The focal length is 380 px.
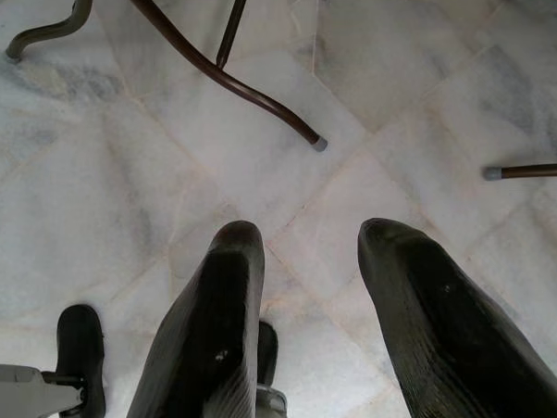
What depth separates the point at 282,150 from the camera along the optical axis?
724mm

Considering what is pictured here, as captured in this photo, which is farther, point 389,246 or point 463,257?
point 463,257

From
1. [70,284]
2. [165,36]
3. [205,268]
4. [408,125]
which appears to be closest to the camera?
[205,268]

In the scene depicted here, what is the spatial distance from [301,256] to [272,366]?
195 millimetres

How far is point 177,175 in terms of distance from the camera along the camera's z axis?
70.8cm

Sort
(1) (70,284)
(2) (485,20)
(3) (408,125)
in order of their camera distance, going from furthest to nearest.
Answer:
(2) (485,20)
(3) (408,125)
(1) (70,284)

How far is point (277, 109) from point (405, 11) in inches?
17.33

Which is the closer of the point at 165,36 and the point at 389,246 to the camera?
the point at 389,246

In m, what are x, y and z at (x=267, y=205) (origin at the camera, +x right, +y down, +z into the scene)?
(-0.020, -0.007, 0.702)

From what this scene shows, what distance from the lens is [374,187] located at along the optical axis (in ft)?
2.353

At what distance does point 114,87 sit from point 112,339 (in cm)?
48.3

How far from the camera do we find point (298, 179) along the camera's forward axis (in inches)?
28.11

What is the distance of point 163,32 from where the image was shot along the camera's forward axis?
52.4 cm

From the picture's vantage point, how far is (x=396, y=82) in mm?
776

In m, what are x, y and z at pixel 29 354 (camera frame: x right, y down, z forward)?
(-0.430, 0.250, 0.637)

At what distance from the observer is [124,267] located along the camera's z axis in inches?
26.37

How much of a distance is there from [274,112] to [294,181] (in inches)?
5.44

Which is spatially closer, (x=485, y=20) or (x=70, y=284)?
(x=70, y=284)

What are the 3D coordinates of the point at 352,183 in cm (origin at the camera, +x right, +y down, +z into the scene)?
(14.1, -4.8, 71.7)

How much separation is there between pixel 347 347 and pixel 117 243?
453 mm

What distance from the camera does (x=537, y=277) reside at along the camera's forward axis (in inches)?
27.52

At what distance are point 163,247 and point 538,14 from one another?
0.979 meters

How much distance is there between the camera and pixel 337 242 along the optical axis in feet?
2.271
